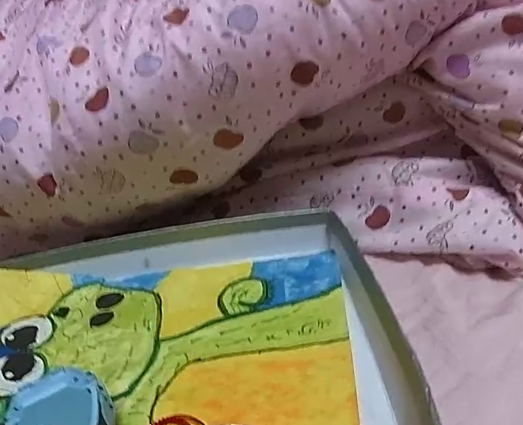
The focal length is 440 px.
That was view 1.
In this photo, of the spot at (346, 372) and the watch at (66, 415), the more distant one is the spot at (346, 372).
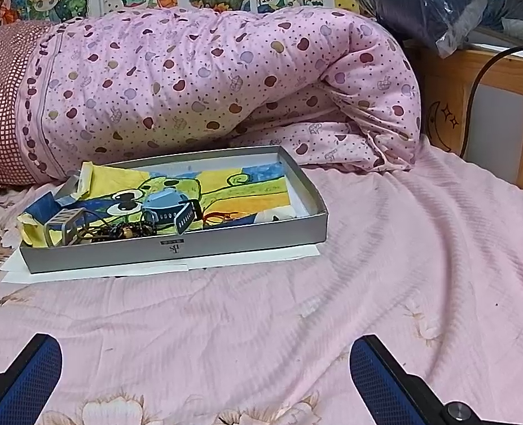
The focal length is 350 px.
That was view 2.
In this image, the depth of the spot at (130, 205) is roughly 48cm.
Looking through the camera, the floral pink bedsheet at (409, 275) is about 29cm away.
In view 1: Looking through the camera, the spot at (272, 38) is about 25cm away.
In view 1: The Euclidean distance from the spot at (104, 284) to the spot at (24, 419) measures 17cm.
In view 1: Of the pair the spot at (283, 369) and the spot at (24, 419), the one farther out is the spot at (283, 369).
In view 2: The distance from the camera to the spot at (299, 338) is 25cm.
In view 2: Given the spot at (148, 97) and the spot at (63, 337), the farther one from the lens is the spot at (148, 97).
